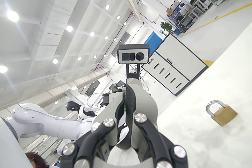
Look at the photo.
(1) Would a 0.75 inches slot accommodate the brass padlock at (x=222, y=114) widthwise?
Solution: no
(2) Determine the length of the brass padlock at (x=222, y=114). Measure in inches.
Solution: 2.4 inches
(3) please estimate depth for the brass padlock at (x=222, y=114)
Measure in inches.
Solution: 9.3 inches
